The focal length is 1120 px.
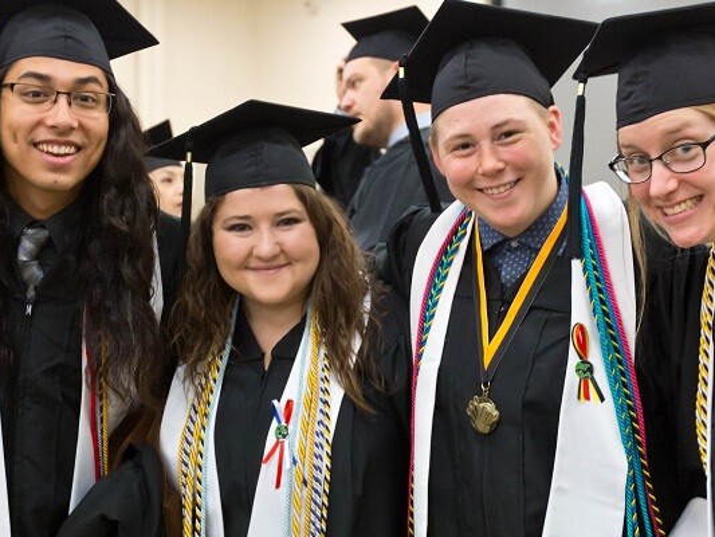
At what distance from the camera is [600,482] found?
7.65 feet

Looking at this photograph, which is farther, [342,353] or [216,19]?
[216,19]

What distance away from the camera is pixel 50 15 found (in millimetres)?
2636

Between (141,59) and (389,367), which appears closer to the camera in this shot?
(389,367)

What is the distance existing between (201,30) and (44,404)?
24.4 ft

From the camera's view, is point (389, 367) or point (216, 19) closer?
point (389, 367)

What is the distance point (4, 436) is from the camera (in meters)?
2.51

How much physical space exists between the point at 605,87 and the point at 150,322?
17.1 feet

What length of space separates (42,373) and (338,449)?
692 millimetres

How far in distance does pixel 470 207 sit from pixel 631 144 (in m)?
0.45

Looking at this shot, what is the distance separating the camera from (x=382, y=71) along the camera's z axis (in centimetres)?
488

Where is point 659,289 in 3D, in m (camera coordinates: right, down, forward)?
(0.66, 0.05, 2.45)

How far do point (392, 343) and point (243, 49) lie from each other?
7.65 m

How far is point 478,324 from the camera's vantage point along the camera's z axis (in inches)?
96.2

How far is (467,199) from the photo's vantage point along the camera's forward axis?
7.98 feet

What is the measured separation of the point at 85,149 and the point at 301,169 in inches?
20.1

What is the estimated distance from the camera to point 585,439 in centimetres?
232

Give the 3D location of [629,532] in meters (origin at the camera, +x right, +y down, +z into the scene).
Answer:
(0.58, 0.56, 2.38)

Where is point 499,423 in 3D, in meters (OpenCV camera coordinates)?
(0.30, 0.32, 2.35)

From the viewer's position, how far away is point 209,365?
103 inches

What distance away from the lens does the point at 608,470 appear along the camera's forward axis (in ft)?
7.66
